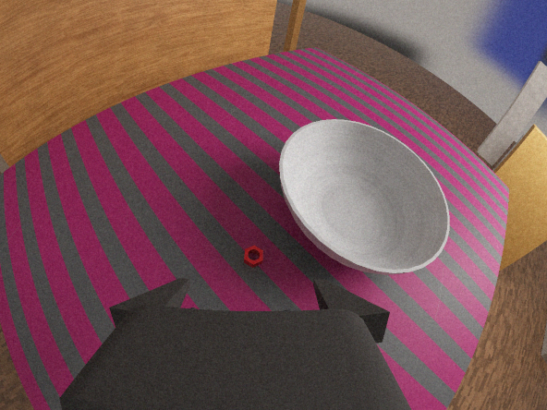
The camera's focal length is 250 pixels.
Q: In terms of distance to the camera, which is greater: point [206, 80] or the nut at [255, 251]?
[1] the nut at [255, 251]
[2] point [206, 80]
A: [2] point [206, 80]
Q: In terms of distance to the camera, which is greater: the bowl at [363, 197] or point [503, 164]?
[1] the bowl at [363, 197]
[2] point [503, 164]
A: [2] point [503, 164]
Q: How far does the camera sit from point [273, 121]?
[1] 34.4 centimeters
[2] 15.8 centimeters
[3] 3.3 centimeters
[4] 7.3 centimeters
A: [1] 34.4 centimeters
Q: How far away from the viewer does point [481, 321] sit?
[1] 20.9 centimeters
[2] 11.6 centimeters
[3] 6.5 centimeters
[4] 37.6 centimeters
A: [1] 20.9 centimeters
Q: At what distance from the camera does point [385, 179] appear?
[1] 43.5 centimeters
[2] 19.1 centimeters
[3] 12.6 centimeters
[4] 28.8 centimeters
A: [4] 28.8 centimeters
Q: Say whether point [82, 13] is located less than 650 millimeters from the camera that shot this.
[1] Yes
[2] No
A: [1] Yes
